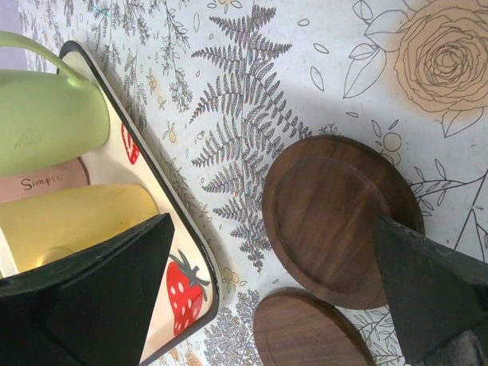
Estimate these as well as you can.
For alignment with the dark brown coaster at (x=334, y=184), is a rightward move of the end effector required? (yes/no)

Yes

How much reach is still needed along the approach axis to get level with the yellow cup at (x=43, y=227)?

1.4 inches

How far is the dark brown coaster at (x=334, y=184) beyond where the jaws currently end, along the gripper axis?

0.8 inches

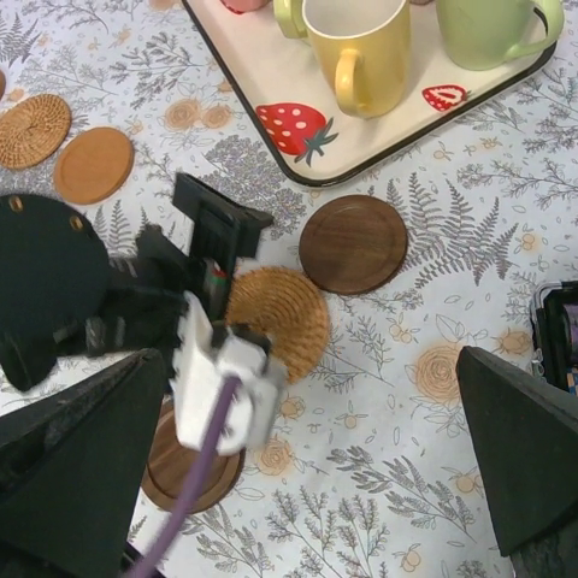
For alignment with the dark brown coaster at (x=352, y=247), is a rightward move of the end effector required? (yes/no)

Yes

How much reach is still needed along the approach axis to get level with the dark brown coaster at (x=352, y=247)?

8.8 inches

How far is the strawberry tray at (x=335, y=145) beyond where the jaws currently end, along the gripper axis?

12.8 inches

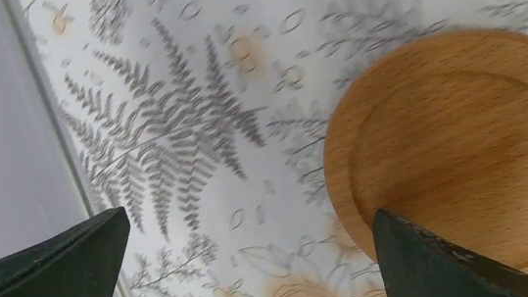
For alignment with the tan coaster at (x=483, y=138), is a rightward move of the end effector required? (yes/no)

Yes

How much reach is still needed along the approach axis to get level with the tan coaster?

0.2 inches

